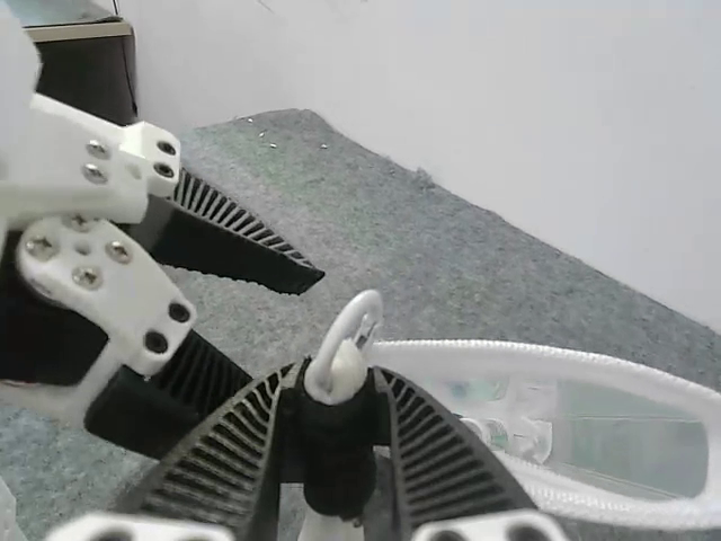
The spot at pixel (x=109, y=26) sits 1.125 metres from the camera.
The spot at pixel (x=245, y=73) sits 0.915 metres from the camera.
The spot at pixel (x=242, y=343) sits 0.408 metres from the camera.
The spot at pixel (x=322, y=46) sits 0.749 metres from the camera.
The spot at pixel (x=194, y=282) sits 0.463 metres from the camera.
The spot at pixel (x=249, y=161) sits 0.660 metres from the camera.
